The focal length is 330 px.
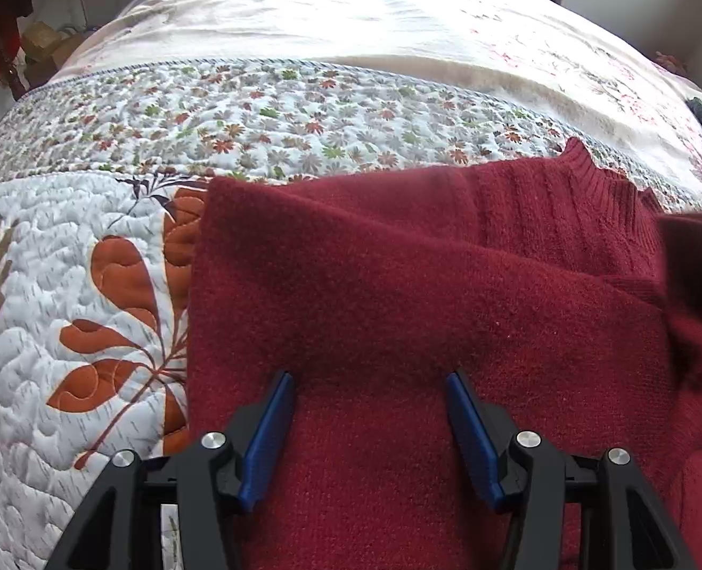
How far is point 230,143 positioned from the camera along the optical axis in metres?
0.178

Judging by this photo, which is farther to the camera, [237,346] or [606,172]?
[606,172]

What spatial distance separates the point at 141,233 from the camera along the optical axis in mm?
137

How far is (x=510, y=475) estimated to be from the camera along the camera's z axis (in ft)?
0.205

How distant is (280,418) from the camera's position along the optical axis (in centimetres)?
9.7

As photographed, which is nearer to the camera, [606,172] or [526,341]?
[526,341]

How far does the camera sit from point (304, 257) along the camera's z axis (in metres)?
0.129

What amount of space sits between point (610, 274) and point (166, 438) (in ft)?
0.811

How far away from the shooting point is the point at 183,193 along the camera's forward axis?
0.154 metres

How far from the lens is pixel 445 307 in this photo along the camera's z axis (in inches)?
5.04

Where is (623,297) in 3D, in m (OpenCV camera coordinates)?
(0.161, 0.006, 0.144)

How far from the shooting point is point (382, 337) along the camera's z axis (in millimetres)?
120

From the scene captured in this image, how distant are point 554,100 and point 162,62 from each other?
16.10 inches

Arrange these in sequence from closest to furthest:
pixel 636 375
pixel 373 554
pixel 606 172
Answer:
pixel 373 554 → pixel 636 375 → pixel 606 172

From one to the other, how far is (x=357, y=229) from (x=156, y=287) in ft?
0.305

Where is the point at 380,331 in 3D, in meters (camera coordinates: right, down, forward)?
(0.011, 0.018, 0.121)

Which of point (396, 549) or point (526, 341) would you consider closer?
point (396, 549)

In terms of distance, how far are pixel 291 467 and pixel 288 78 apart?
266 millimetres

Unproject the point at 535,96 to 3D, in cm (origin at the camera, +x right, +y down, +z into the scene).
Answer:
(18.6, -19.7, 25.7)

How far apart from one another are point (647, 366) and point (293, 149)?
0.243 metres

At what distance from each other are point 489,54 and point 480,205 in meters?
0.286

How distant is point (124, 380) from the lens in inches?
4.14

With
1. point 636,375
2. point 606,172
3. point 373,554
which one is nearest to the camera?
point 373,554
